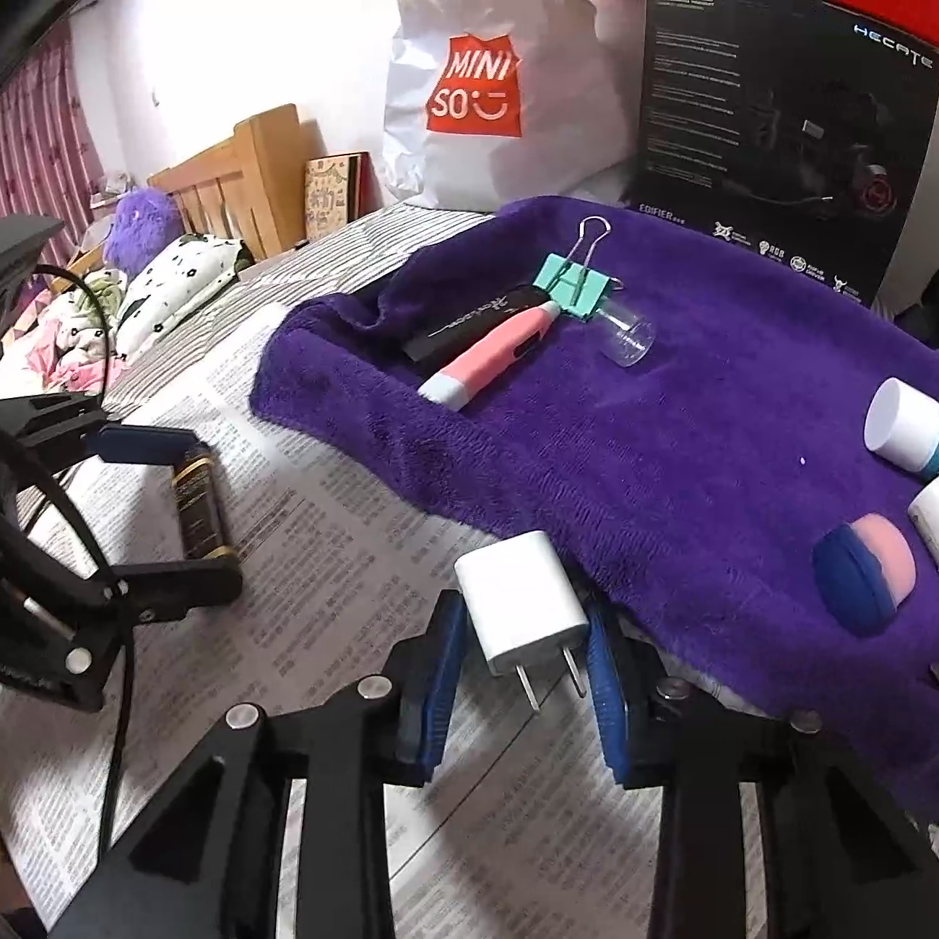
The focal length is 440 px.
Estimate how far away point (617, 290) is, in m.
0.232
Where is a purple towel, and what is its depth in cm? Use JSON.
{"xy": [693, 474], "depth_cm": 15.3}
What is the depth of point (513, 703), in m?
0.114
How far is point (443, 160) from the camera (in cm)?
28.3
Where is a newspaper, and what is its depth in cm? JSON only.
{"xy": [521, 839], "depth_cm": 9.0}
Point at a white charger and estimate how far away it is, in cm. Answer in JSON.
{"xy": [524, 607], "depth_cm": 10.5}
